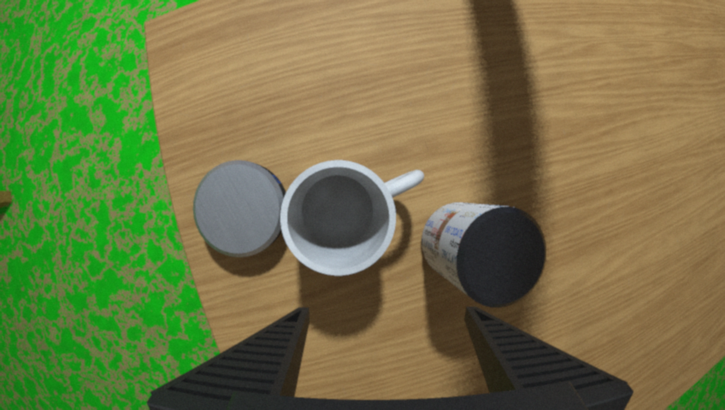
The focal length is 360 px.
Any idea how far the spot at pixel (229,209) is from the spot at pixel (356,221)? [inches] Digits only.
5
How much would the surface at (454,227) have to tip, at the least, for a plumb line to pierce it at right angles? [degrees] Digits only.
90
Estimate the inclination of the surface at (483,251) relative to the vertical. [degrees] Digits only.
90
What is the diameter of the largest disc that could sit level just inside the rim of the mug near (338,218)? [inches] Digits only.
3
